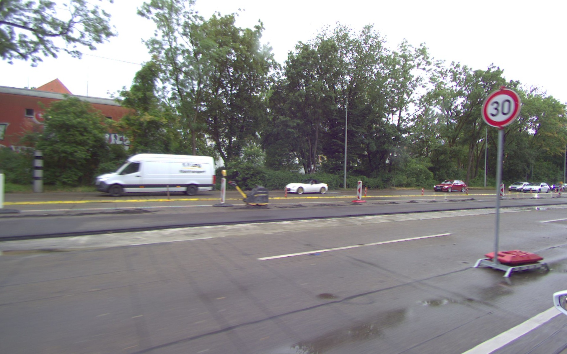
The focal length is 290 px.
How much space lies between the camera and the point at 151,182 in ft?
58.6

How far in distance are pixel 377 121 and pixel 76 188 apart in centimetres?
3254

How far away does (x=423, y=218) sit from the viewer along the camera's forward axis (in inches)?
408

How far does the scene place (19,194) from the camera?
53.7 feet

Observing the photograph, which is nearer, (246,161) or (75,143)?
(75,143)

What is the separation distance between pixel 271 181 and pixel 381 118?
21.4 m

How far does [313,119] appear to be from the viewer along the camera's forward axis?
30.6 metres

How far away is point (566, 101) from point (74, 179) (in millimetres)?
74235

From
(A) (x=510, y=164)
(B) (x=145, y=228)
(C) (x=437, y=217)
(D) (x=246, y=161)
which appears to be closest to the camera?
(B) (x=145, y=228)

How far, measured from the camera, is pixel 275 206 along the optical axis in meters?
12.9

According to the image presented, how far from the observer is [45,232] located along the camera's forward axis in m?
7.01

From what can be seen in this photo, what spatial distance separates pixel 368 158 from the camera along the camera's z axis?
119 feet

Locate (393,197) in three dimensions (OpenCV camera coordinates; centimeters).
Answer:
(735, 118, 1978)

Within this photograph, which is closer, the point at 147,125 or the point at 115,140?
the point at 147,125

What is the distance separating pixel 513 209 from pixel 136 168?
20.6 metres

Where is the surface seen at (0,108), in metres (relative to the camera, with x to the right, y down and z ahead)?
(-22.64, -5.37, 23.05)

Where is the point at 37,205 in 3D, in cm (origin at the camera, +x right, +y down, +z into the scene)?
(-983, 101, 1154)

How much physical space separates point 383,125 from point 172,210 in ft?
88.1

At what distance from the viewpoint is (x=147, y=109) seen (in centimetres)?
2247

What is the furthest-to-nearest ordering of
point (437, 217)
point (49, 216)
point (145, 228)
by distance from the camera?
point (437, 217) > point (49, 216) > point (145, 228)

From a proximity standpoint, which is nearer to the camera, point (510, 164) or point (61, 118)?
point (61, 118)

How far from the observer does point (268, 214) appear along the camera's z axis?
1021 cm

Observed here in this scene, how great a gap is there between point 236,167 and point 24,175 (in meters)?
14.2
